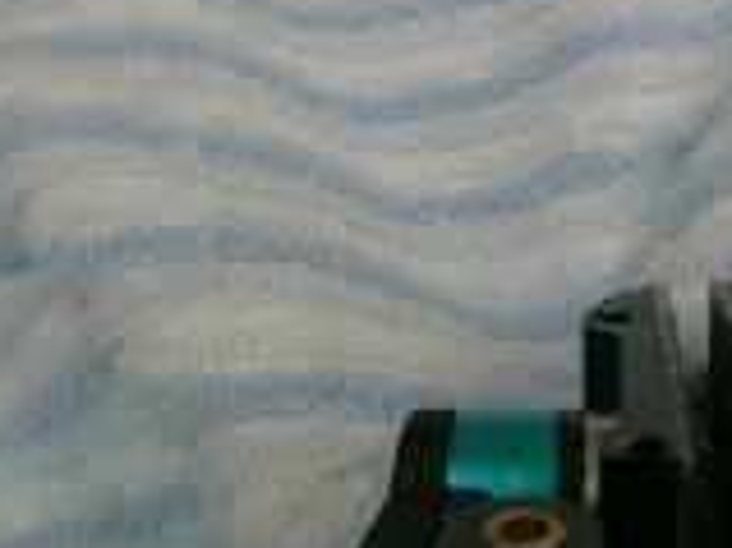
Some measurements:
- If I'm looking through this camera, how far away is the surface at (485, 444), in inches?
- roughly 3.4 inches
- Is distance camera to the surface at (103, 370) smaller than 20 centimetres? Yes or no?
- yes
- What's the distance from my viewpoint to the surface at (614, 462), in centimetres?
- roughly 7.4 centimetres
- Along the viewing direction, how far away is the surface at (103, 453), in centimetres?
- roughly 13.3 centimetres
